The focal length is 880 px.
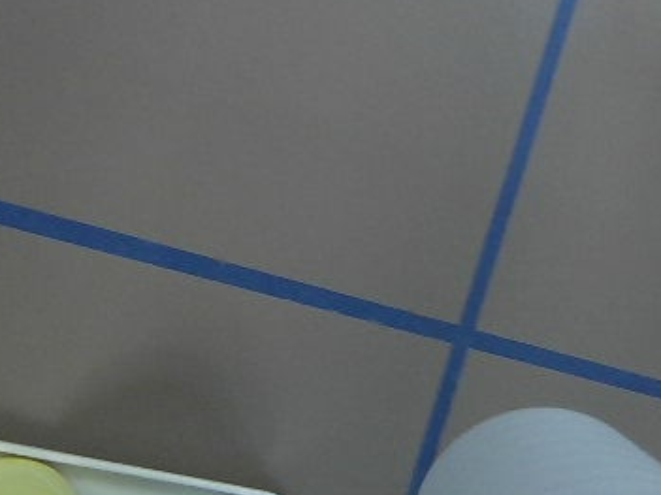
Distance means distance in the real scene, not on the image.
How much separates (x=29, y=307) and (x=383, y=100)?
0.609ft

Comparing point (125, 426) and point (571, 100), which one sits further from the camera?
point (571, 100)

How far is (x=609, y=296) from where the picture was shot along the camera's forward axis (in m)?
0.474

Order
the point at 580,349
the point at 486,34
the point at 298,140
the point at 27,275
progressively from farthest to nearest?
the point at 580,349 → the point at 486,34 → the point at 298,140 → the point at 27,275

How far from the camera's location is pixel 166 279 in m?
0.395

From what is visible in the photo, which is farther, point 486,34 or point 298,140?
point 486,34

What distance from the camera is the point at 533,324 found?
1.508ft

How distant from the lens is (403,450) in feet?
1.448

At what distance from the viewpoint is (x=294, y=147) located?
1.338 feet

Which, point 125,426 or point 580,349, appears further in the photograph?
point 580,349

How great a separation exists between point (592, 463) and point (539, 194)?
294 millimetres

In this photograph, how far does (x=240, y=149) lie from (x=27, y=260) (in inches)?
4.06

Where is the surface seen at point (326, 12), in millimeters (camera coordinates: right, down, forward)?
(-2, -110, 407)

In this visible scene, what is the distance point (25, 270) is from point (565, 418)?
0.844 ft

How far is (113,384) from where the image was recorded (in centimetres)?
39.2

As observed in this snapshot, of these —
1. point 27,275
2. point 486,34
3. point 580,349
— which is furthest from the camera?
point 580,349

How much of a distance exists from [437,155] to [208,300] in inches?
5.23

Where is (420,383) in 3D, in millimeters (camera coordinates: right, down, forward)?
(46, 68, 441)

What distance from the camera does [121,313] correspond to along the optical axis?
0.390 meters

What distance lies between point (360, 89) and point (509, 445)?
10.16 inches

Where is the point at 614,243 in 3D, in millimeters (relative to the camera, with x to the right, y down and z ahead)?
(155, -2, 471)

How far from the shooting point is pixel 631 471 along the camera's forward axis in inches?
6.75

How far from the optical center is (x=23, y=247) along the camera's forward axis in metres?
0.374
